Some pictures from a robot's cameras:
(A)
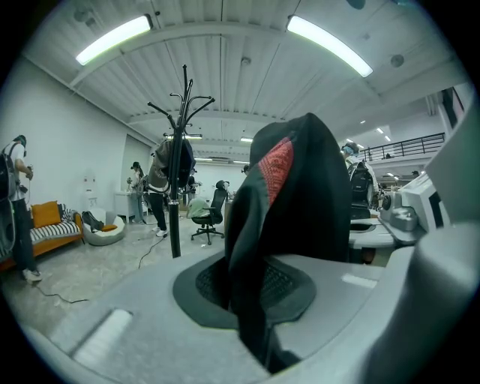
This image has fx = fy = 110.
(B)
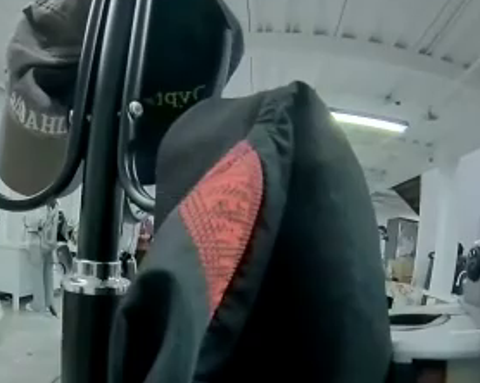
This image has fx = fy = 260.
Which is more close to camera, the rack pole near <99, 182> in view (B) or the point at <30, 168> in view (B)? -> the rack pole near <99, 182> in view (B)
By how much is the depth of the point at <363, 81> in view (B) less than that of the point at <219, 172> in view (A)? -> 158 centimetres
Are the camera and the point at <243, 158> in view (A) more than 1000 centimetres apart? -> nope
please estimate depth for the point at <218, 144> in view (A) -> 419 centimetres
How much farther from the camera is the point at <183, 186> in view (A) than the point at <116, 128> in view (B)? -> 41 centimetres
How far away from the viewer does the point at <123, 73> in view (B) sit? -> 18 centimetres
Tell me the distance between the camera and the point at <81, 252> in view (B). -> 16 centimetres
